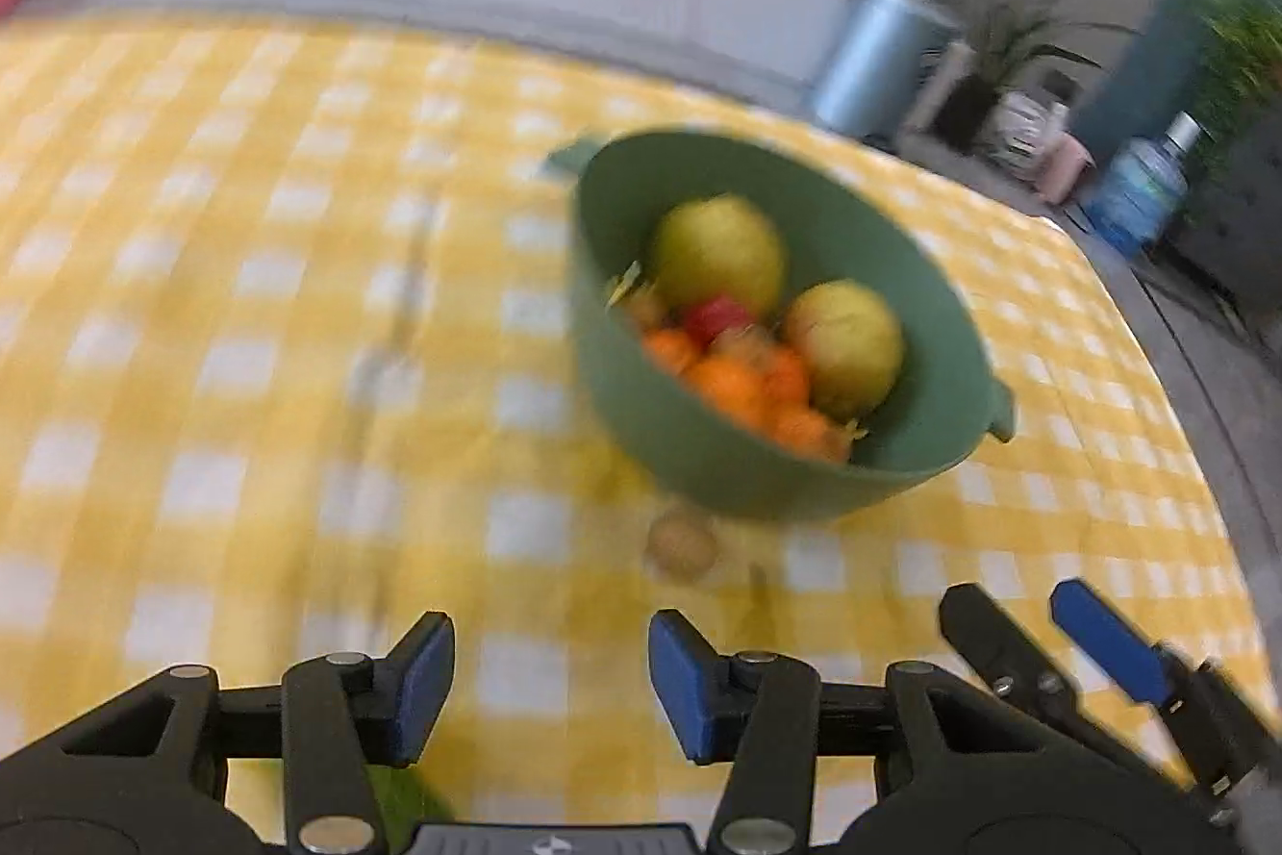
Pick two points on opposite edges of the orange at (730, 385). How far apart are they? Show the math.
True span ≈ 3.1 cm
Edges: (698, 362), (769, 413)
Apparent span = sqrt((769 - 698)^2 + (413 - 362)^2) = 87 px
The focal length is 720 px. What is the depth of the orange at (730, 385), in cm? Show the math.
Depth = focal length * true span / apparent span = 720 * 3.1 / 87 = 25.7 cm
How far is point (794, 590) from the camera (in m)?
0.279
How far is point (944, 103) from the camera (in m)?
1.637
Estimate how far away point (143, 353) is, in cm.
26.0
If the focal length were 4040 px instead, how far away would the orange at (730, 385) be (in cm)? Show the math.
Depth = focal length * true span / apparent span = 4040 * 3.1 / 87 = 144.0 cm
